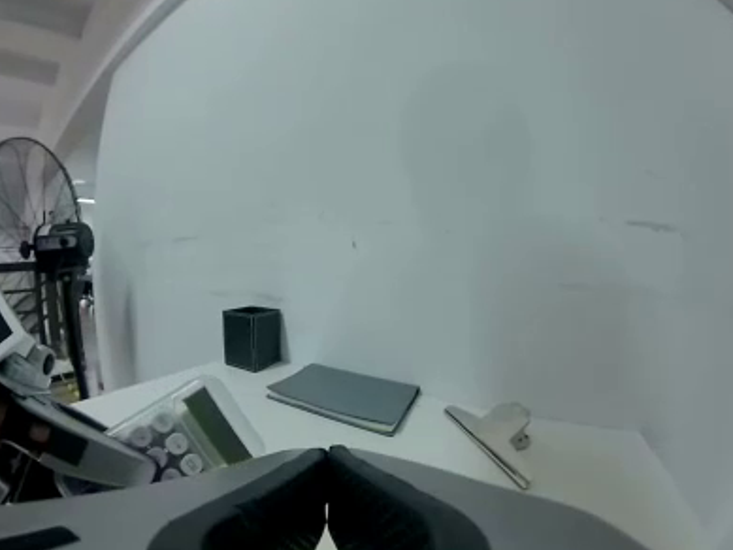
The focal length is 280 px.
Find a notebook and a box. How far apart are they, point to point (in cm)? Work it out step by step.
Notebook: pixel (374, 405), depth ~ 42.2 cm
Box: pixel (253, 332), depth ~ 56.7 cm
Gap across the image ~ 24.2 cm
Depth gap = 56.7 - 42.2 = 14.5 cm
Straight-line distance = sqrt(gap across the image**2 + depth gap**2) = sqrt(24.2**2 + 14.5**2) = 28.2 cm
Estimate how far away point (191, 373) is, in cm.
55.9
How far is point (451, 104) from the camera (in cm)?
41.7
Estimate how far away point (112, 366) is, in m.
1.412
